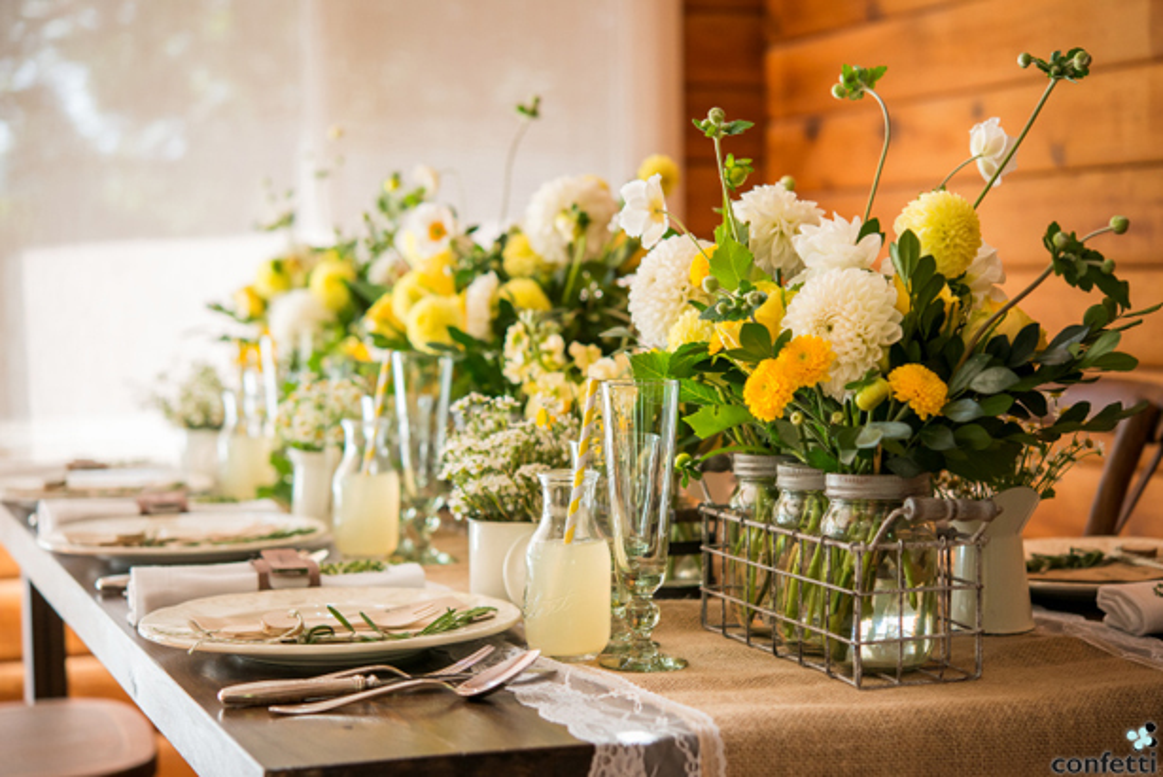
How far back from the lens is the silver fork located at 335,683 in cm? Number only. 126
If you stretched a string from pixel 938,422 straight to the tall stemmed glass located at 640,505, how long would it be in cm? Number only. 21
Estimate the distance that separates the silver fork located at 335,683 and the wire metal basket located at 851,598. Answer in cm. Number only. 34
